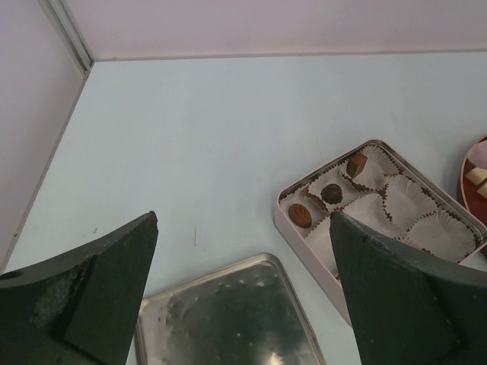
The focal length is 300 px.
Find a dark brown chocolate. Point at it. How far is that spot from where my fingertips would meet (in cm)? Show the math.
Where the fingertips would meet: at (242, 220), depth ≈ 14.9 cm
Dark brown chocolate: at (332, 195), depth ≈ 40.1 cm
Ahead = object depth - fingertip depth = 40.1 - 14.9 = 25.2 cm
Right of the fingertips ≈ 11.8 cm
Down from the fingertips ≈ -0.3 cm
Distance = √(ahead² + right² + down²) = √(25.2² + 11.8² + (-0.3)²) = 27.8 cm
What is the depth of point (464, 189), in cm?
41.2
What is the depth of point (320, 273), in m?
0.328
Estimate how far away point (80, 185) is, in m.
0.440
